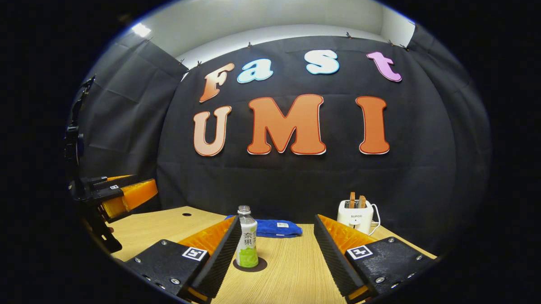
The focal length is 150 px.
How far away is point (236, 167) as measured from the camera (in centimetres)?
65.3

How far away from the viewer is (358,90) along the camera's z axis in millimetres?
504

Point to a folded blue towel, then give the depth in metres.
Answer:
(274,228), 0.472 metres

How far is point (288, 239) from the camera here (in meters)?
0.422

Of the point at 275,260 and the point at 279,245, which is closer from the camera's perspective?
the point at 275,260

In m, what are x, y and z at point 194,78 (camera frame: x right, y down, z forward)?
(-0.654, -0.710, 0.962)

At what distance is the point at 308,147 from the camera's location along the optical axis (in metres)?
0.551

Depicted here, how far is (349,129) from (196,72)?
1.285 m

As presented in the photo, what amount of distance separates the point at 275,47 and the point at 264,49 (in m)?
0.074

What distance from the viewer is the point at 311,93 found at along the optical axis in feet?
1.899

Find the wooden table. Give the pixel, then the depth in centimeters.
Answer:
[166,225], 40.1 centimeters

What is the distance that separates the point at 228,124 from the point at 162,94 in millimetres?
866

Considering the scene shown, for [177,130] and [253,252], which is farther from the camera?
[177,130]

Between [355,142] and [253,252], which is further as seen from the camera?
[355,142]

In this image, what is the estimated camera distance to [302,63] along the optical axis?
626mm

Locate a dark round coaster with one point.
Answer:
(261, 265)

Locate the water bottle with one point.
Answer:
(247, 237)

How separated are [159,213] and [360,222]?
859mm

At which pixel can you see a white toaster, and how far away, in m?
(356, 215), 0.321 m

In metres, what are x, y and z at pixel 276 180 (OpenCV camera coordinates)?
(0.024, 0.131, 0.586)

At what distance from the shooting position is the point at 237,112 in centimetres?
69.5

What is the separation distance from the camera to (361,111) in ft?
1.620
